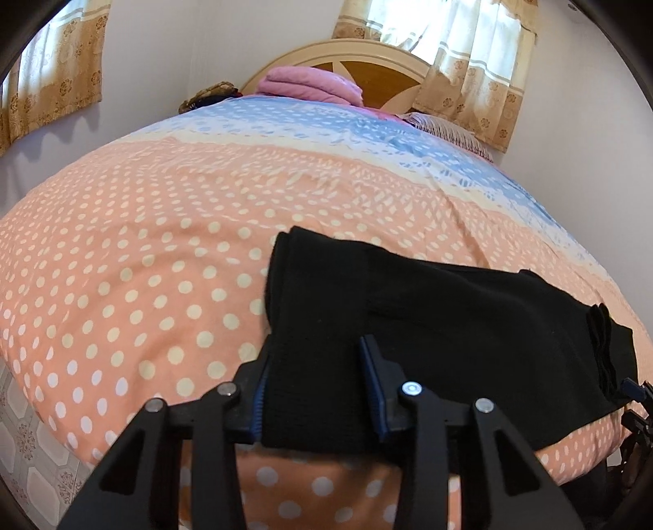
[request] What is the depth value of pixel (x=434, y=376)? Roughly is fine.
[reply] approx. 12 centimeters
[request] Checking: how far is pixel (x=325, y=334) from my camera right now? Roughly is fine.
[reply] approx. 12 centimeters
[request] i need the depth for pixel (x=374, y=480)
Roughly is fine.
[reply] approx. 9 centimeters
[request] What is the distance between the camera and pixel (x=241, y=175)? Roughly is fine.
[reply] approx. 27 centimeters
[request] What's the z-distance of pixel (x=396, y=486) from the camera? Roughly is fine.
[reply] approx. 8 centimeters
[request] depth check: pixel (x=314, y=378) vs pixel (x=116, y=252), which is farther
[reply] pixel (x=116, y=252)
